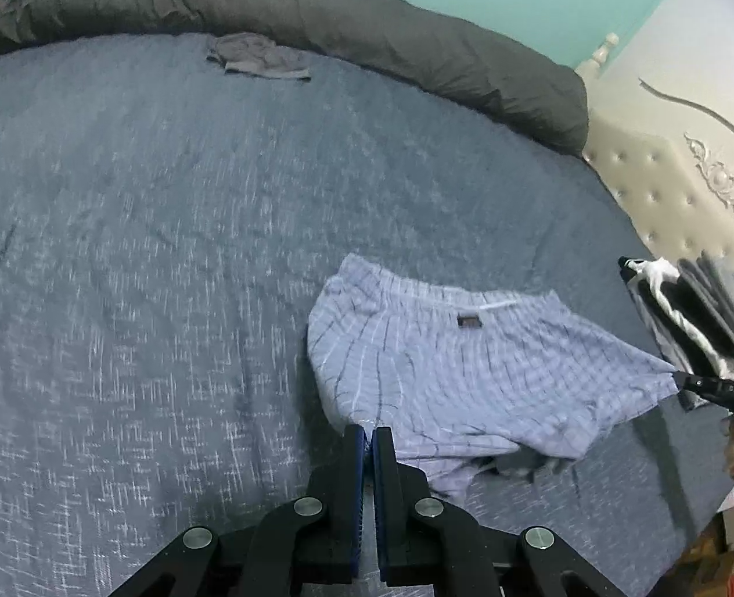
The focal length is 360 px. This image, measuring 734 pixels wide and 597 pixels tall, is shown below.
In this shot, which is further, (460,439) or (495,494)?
(495,494)

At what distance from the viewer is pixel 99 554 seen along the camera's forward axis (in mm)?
118

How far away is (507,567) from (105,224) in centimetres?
33.1

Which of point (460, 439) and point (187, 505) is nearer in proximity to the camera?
point (187, 505)

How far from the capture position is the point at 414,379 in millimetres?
256

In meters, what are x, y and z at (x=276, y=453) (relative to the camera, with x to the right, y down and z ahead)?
(-0.058, 0.097, 0.208)

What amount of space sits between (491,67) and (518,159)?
0.287 m

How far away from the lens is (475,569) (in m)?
0.050

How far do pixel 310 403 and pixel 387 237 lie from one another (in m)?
0.201

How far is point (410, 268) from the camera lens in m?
0.360

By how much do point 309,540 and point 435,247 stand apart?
14.42 inches

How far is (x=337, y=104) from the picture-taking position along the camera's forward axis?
21.26 inches

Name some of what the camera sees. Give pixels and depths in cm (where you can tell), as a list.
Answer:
- small grey garment (260, 57): 51.1 cm
- padded headboard (683, 193)
- dark grey rolled duvet (305, 7)
- blue-grey bedspread (103, 292): 20.7 cm

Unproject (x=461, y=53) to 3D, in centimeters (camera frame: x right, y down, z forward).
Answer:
(24.1, -64.1, 75.0)

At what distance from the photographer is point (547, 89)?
83.4 cm

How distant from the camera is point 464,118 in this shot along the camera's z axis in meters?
0.786

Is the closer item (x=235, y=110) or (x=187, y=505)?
(x=187, y=505)

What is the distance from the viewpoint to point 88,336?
18.6 cm
